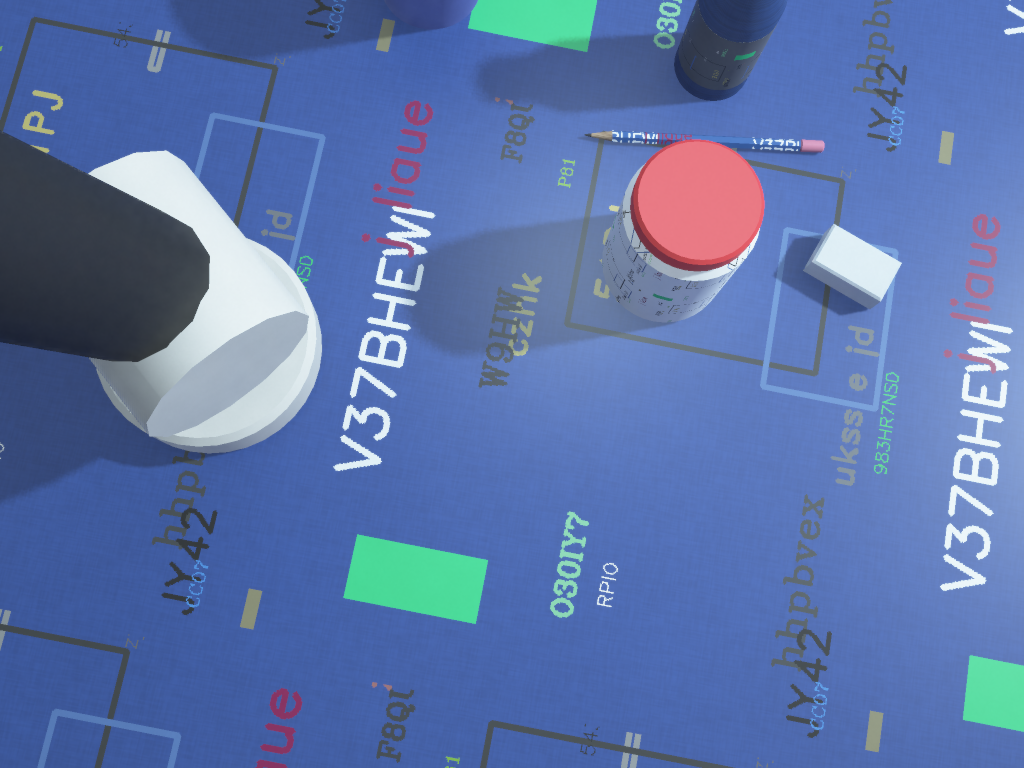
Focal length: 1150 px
the block at (852,266) observed depth (millimeters) = 665
the jar at (682,230) observed depth (millimeters) = 568
pixel (15,732) observed depth (millimeters) = 613
pixel (212,53) observed depth (millimeters) = 694
